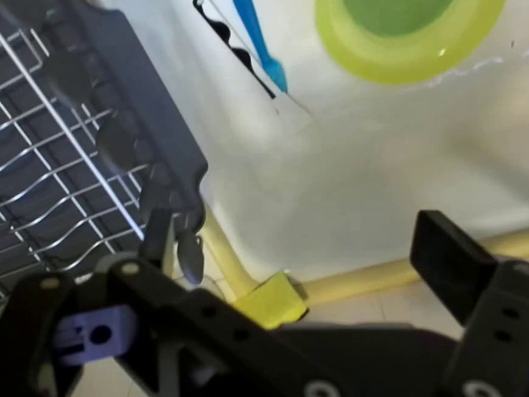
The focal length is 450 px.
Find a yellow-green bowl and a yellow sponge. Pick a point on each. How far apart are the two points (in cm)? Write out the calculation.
Yellow-green bowl: pixel (408, 10), depth: about 48.9 cm
Yellow sponge: pixel (273, 306), depth: about 51.0 cm
Offset in the image plane: about 36.0 cm
Depth offset = 51.0 - 48.9 = 2.1 cm
Distance = sqrt(offset in the image plane^2 + depth offset^2) = sqrt(36.0^2 + 2.1^2) = 36.1 cm
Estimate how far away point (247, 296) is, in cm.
54.5
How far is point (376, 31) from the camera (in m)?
0.503
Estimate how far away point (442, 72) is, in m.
0.494
